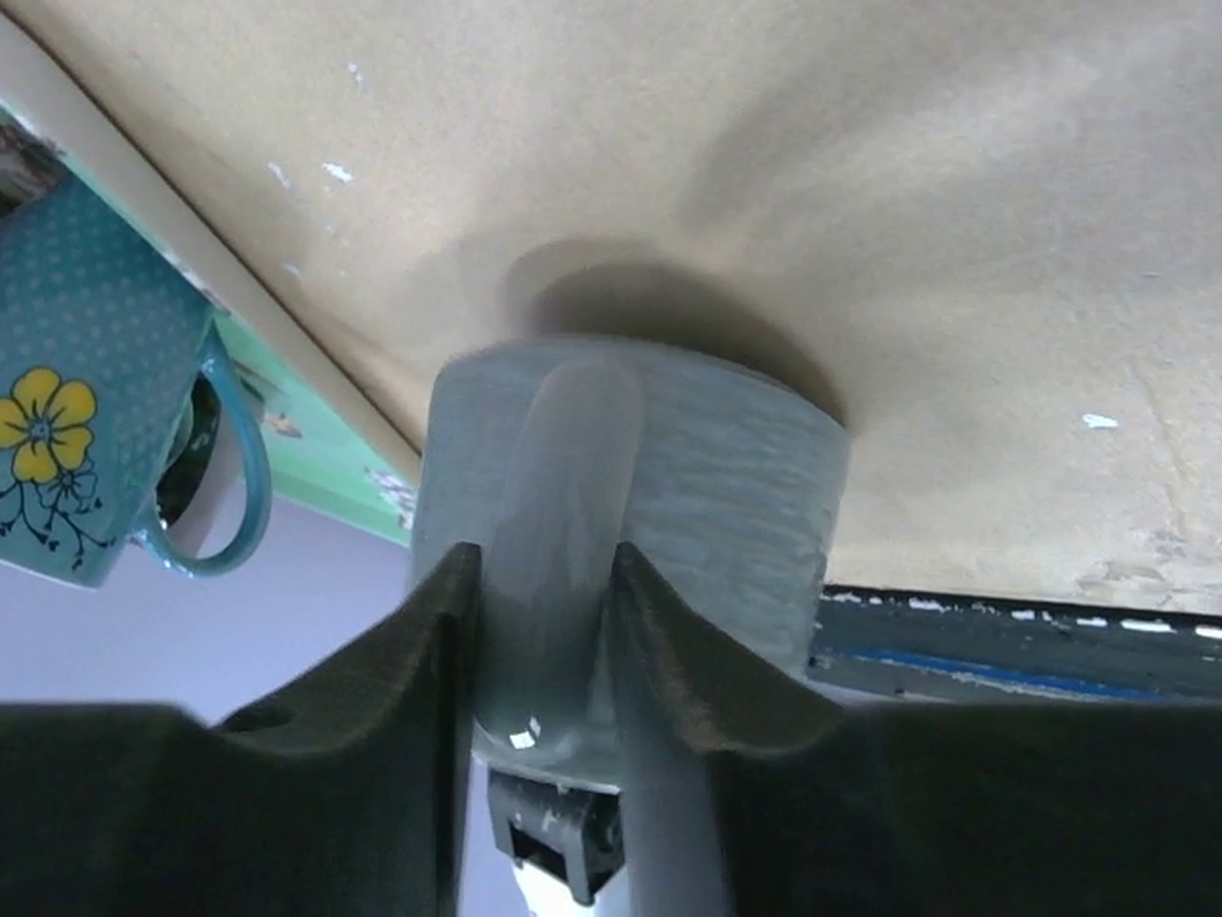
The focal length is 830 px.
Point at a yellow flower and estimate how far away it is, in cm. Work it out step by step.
Position in the image: (37, 419)
Opposite edges: (14, 386), (79, 466)
Span in pixels = sqrt((79 - 14)^2 + (466 - 386)^2) = 103 px
Physical span: about 2.5 cm
Distance from the camera = focal length * physical span / span in pixels = 830 * 2.5 / 103 = 20.1 cm
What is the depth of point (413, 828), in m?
0.07
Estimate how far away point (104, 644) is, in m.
0.60
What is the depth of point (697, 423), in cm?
15.8
